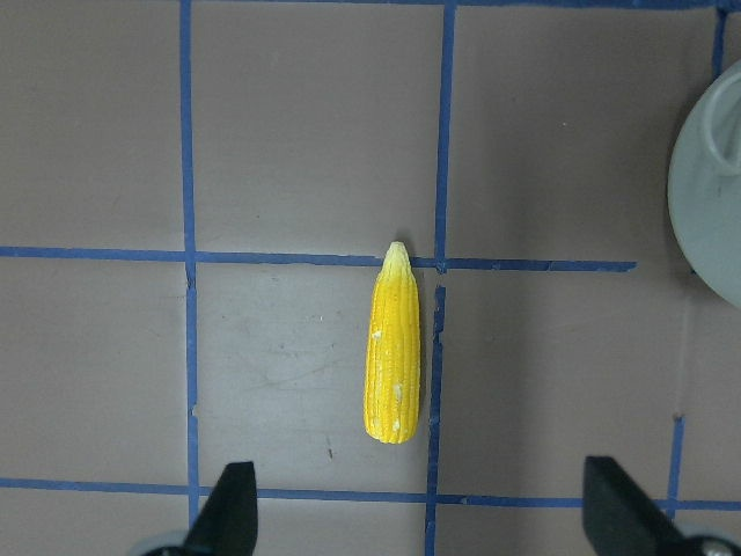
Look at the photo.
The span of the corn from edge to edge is 46mm.
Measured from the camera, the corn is 468mm away.
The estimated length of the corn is 178mm.
